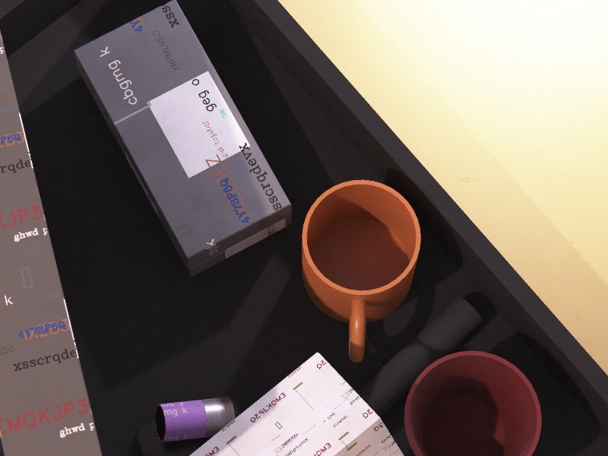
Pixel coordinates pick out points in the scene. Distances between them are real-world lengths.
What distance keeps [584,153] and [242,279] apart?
26.4 centimetres

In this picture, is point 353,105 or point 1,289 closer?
point 1,289

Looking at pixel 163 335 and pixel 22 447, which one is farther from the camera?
pixel 163 335

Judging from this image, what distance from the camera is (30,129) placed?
58.99 inches

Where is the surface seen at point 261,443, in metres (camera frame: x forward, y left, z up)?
(1.317, 0.027, -0.137)

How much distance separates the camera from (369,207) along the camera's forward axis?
1.45m

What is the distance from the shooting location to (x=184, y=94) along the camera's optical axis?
4.745ft

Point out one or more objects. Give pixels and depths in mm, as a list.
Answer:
- battery (193, 419): 1405 mm

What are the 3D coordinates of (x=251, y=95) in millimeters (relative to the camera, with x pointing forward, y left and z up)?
(1505, 38, 97)

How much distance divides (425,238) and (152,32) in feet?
0.80

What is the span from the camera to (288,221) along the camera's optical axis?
1.47 metres

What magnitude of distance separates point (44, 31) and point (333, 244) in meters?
0.27

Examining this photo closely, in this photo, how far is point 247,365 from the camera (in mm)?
1456

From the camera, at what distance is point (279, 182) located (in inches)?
58.63

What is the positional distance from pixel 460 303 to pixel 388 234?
76mm

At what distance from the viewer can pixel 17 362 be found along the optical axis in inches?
46.70

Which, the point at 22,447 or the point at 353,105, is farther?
the point at 353,105

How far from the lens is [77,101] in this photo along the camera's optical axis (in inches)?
59.20
